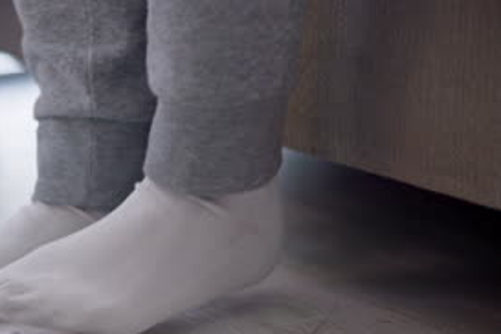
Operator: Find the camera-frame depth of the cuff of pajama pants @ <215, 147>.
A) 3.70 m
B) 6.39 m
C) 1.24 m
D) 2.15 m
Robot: C
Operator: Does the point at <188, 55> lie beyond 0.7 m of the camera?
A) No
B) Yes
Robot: B
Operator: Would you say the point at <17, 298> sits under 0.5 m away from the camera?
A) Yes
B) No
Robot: B
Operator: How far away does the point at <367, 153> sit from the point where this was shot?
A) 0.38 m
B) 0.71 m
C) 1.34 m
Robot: C
